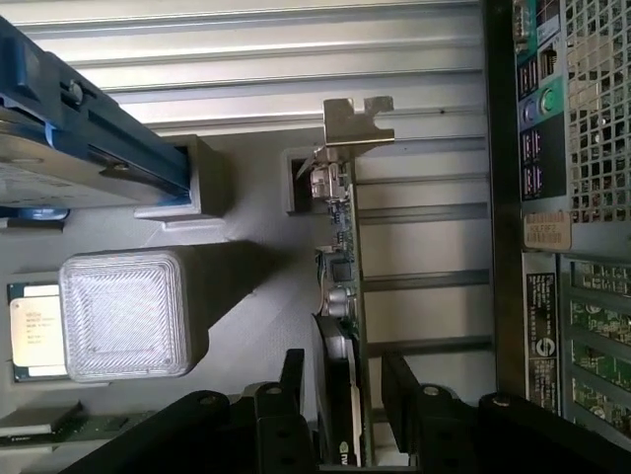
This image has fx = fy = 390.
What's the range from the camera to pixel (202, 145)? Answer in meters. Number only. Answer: 0.192
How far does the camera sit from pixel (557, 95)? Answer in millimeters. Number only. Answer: 174
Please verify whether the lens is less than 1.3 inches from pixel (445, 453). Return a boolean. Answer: False
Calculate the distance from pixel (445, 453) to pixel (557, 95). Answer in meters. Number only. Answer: 0.168
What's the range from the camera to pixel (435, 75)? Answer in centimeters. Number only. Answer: 22.7
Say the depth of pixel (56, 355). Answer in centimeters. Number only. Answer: 20.8
